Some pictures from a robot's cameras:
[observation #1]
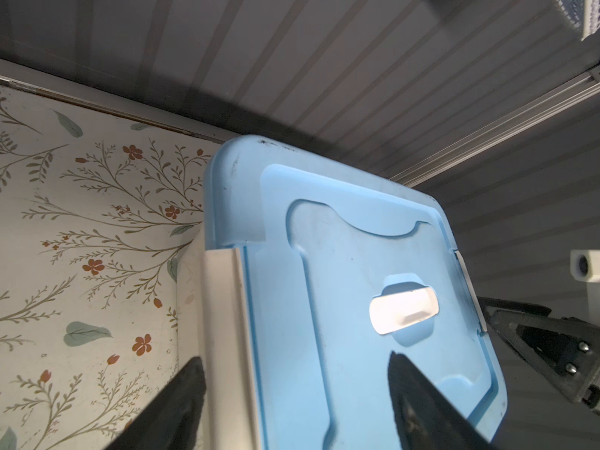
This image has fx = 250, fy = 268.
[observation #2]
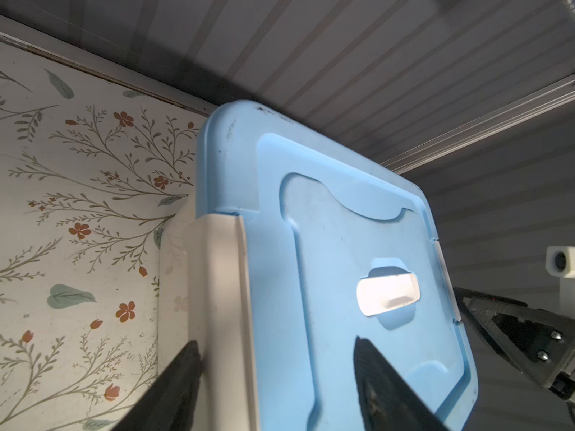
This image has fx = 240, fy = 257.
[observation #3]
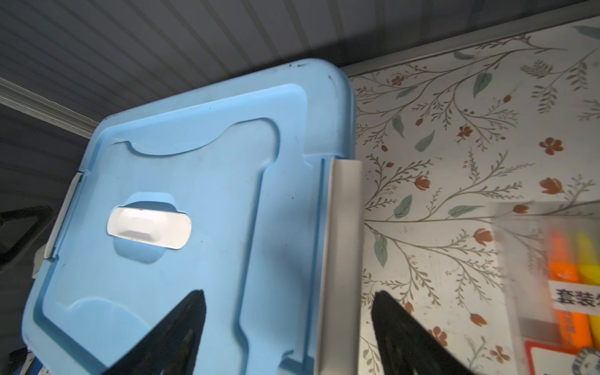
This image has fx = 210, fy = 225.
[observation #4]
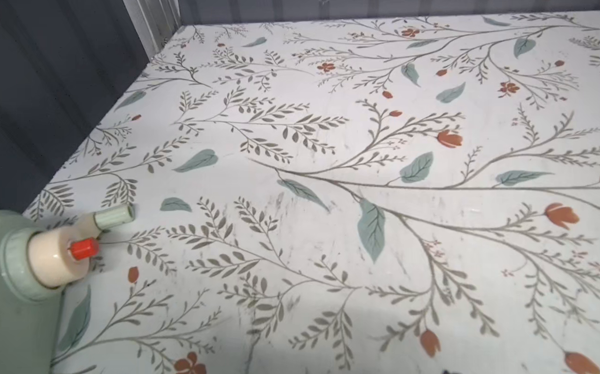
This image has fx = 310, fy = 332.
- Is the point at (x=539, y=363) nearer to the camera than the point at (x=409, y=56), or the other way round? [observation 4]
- the point at (x=539, y=363)
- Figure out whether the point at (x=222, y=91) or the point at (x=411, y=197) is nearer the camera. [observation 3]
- the point at (x=222, y=91)
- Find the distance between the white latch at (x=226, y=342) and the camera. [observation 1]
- around 4.5 inches
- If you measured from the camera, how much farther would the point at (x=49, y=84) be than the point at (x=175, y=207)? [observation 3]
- around 14.6 inches
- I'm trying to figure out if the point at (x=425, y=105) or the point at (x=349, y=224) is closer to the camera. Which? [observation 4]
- the point at (x=349, y=224)
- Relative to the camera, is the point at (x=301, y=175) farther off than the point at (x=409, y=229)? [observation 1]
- no
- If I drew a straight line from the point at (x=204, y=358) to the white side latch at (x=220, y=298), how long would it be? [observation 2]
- around 0.9 inches
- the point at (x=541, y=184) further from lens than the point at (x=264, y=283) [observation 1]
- yes
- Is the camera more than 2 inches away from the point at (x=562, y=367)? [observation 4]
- yes
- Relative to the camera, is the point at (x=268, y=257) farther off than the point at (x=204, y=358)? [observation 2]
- yes
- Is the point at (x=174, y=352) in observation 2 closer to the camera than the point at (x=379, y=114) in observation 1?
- yes
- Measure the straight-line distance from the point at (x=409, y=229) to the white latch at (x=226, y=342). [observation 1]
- around 8.5 inches
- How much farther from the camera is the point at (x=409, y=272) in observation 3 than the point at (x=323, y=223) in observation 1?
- 2.1 inches
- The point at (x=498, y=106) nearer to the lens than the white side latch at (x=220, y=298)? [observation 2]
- no
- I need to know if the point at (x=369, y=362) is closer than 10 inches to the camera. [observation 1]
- yes
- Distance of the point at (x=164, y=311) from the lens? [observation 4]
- around 6.0 inches
